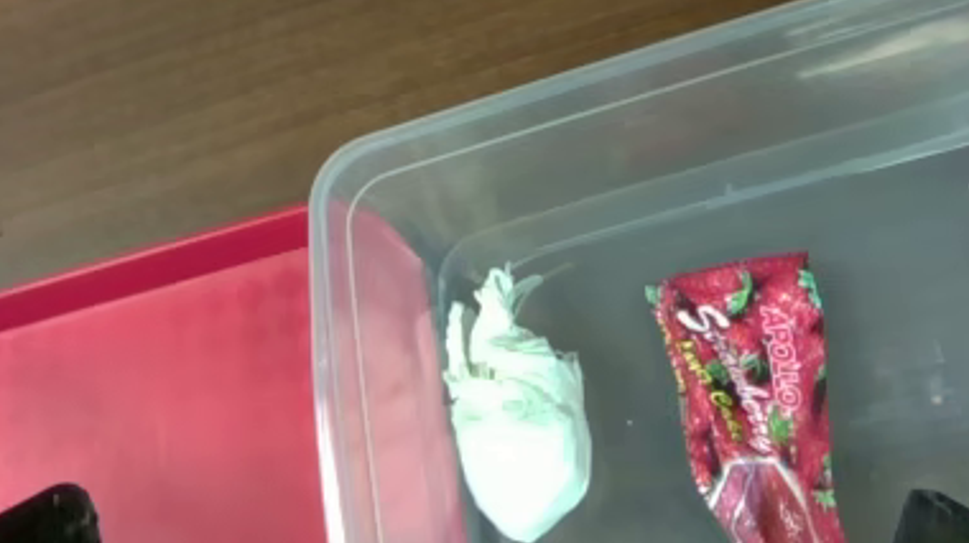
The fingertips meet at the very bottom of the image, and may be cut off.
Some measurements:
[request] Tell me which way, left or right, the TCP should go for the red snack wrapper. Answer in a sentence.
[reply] In this image, the red snack wrapper sits on the gripper's right.
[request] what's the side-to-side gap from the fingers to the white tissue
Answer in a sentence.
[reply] Compared with the fingertips, the white tissue sits off to the side by 4 millimeters right.
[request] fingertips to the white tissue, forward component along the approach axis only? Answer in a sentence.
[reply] In the gripper's forward direction, the gap from the tips to the white tissue measures 157 millimeters.
